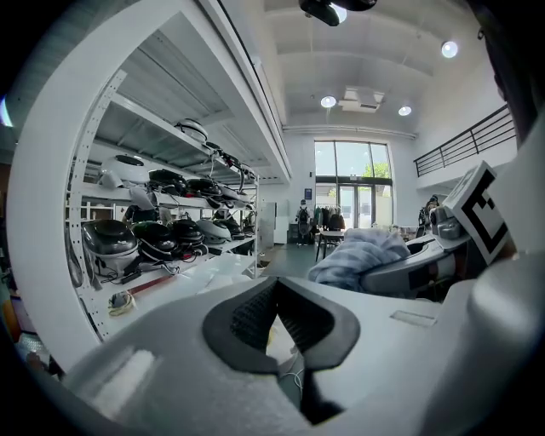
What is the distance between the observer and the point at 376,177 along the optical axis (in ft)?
14.631

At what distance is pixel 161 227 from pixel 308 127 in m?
5.574

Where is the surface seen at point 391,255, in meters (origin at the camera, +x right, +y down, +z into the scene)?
(0.137, 0.046, 0.116)

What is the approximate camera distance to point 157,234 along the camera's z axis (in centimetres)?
67.0

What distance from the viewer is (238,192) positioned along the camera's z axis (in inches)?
53.61

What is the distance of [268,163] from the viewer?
3.299 metres

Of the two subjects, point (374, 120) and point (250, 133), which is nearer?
point (250, 133)

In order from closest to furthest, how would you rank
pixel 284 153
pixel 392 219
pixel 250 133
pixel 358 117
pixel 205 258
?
pixel 205 258, pixel 250 133, pixel 284 153, pixel 358 117, pixel 392 219

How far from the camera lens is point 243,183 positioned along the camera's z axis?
4.637ft

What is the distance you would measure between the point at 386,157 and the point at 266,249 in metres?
6.381

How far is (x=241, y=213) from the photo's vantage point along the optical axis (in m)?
5.579

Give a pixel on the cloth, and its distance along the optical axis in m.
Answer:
(357, 255), 0.124 m

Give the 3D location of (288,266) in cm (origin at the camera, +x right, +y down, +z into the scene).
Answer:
(28.7, 105.3, 253.3)

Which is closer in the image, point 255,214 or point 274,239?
point 255,214

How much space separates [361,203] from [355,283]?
5802mm

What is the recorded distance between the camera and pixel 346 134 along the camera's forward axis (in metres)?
4.333

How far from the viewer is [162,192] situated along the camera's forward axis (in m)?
0.590

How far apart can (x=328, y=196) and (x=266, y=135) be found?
378.2cm
